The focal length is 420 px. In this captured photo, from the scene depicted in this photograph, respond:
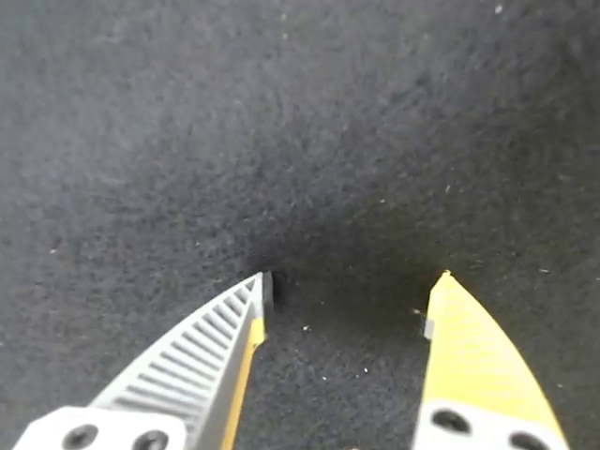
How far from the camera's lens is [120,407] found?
8.2cm

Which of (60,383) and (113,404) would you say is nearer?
(113,404)

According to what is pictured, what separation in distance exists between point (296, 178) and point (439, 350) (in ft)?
0.22

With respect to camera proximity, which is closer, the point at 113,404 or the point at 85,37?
the point at 113,404

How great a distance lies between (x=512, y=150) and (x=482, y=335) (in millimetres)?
59

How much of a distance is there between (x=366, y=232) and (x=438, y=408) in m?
0.07

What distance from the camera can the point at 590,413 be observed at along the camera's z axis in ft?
0.48

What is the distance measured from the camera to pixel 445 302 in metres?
0.11

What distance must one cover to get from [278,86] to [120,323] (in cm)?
10.2

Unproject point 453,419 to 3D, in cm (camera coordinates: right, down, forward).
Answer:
(2.7, 3.4, 7.6)

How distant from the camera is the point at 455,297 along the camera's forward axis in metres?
0.12

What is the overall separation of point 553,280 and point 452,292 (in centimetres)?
4.3

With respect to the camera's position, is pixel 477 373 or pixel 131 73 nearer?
pixel 477 373

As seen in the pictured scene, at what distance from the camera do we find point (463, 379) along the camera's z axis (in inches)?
3.45

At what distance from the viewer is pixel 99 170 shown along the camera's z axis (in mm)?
141

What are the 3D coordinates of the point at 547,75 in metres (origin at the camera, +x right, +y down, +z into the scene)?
(0.070, -0.043, 0.121)

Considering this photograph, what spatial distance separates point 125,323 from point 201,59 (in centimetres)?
9.7

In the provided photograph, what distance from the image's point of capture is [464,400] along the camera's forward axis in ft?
0.27

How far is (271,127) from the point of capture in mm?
132

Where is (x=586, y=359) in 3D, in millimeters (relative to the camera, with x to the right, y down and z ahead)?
(96, 44, 141)

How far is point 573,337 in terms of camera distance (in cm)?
14.0
